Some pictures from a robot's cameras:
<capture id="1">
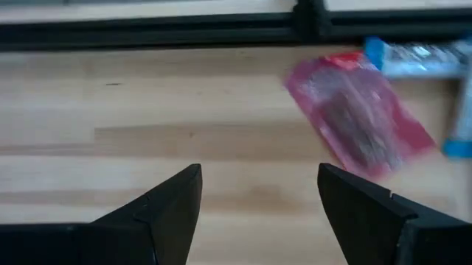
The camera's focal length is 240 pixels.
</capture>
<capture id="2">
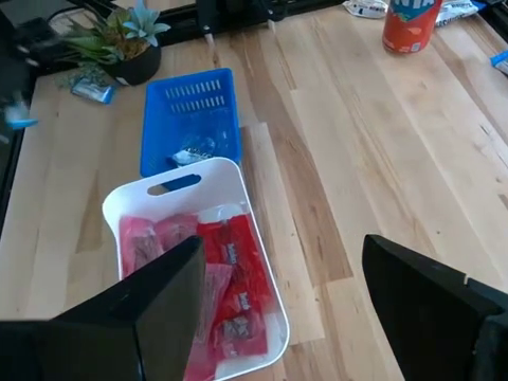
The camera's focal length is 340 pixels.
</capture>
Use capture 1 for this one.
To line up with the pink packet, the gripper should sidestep right.
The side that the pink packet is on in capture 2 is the left.
